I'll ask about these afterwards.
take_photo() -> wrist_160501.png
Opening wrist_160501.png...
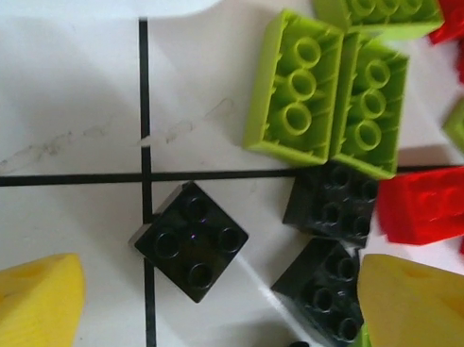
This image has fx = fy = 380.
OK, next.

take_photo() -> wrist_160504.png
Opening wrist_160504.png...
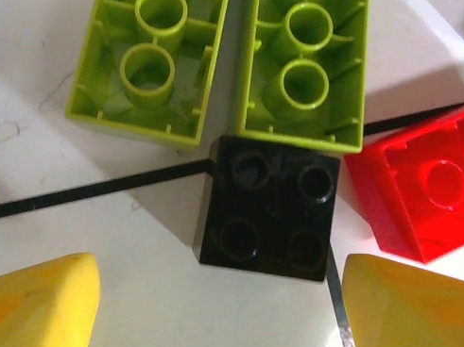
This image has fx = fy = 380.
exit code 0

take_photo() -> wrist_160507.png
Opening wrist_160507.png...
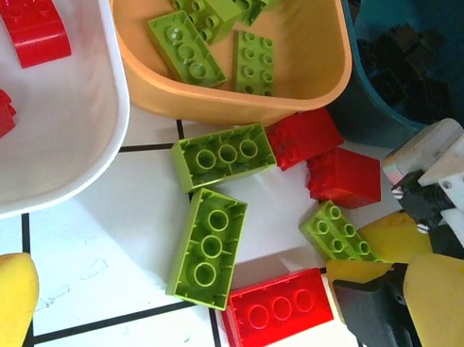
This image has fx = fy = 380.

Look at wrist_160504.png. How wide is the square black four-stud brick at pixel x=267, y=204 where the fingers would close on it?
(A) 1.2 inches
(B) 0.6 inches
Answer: A
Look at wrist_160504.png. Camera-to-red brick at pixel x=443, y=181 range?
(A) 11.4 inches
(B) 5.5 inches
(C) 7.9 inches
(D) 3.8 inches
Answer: D
